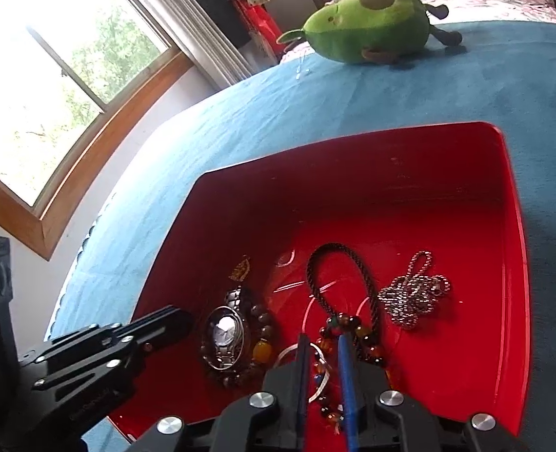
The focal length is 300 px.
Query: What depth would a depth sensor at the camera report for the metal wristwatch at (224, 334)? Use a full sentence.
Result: The z-distance from the camera to the metal wristwatch at (224, 334) is 21.6 cm.
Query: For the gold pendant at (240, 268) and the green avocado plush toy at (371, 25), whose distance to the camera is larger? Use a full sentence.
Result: When the gold pendant at (240, 268) and the green avocado plush toy at (371, 25) are compared by camera distance, the farther is the green avocado plush toy.
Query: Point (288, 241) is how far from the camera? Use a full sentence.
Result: Relative to the camera, point (288, 241) sits at a depth of 25.9 cm.
